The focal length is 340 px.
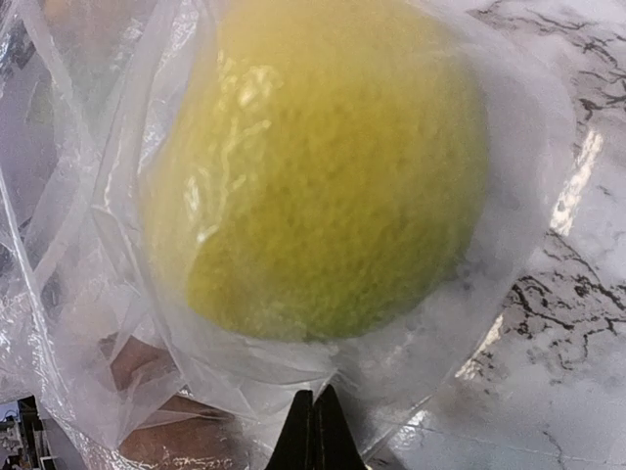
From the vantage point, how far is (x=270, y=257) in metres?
0.066

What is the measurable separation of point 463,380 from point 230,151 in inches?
2.98

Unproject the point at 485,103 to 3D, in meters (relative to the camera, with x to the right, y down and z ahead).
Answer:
(0.047, -0.033, 0.075)

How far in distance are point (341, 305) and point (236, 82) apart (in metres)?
0.049

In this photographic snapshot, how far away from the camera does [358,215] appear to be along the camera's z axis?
6.3 cm

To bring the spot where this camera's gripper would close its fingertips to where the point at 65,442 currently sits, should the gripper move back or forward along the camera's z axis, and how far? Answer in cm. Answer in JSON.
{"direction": "forward", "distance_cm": 26.3}

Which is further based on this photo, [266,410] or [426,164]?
[266,410]

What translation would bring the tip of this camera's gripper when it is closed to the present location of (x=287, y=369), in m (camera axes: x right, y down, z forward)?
(-0.006, -0.011, 0.000)

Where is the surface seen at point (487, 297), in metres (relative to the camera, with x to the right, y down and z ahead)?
(0.044, 0.016, 0.072)

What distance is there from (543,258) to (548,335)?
1.8cm

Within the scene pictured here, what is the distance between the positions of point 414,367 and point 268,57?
0.081 m

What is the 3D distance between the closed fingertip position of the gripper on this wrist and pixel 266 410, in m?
0.020

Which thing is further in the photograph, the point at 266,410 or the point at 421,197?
the point at 266,410

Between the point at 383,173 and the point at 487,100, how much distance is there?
0.042 meters

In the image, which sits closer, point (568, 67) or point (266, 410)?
point (568, 67)

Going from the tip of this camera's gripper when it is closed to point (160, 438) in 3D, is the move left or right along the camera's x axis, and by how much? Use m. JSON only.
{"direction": "left", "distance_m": 0.066}

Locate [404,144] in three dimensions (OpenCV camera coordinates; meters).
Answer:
(0.020, -0.017, 0.063)

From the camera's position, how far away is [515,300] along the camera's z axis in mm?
68

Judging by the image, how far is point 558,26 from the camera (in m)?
0.062

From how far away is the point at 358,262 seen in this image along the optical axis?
0.213 ft

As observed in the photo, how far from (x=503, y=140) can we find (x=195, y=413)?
14.6 centimetres

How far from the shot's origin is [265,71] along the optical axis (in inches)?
2.37

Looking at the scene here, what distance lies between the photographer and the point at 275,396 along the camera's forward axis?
0.330ft

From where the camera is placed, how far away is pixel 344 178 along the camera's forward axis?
0.201 feet

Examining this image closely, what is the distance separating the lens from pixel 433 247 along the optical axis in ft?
0.226
